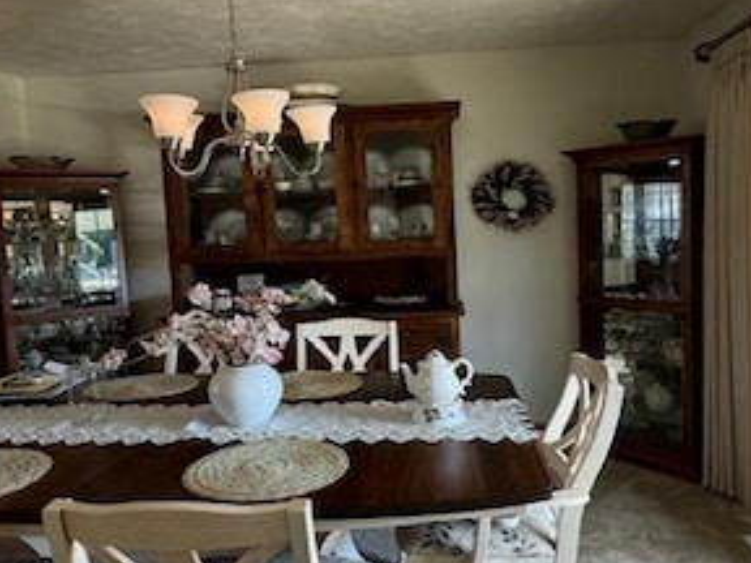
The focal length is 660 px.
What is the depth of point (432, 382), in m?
2.053
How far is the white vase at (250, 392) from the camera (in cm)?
204.1
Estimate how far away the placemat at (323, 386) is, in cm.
252.5
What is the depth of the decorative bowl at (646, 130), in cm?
335.0
